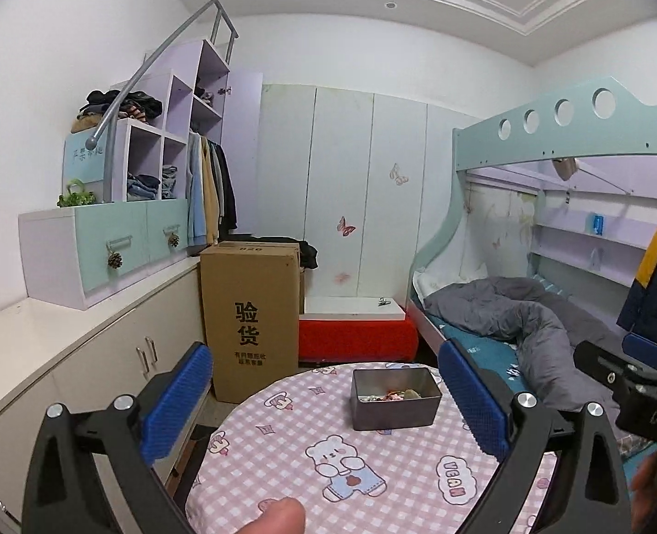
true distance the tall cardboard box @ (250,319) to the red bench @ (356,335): 0.70 metres
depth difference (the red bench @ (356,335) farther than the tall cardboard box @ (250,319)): 0.43 metres
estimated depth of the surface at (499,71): 1.67 metres
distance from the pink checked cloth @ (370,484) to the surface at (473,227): 2.02 metres
